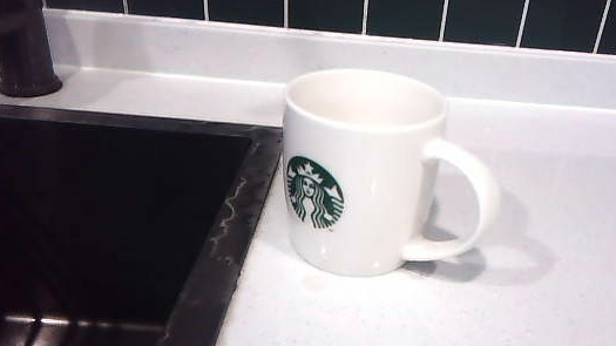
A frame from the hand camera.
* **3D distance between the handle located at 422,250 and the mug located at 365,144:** 3 in
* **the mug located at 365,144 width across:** 4 in
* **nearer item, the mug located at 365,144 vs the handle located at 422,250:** The mug
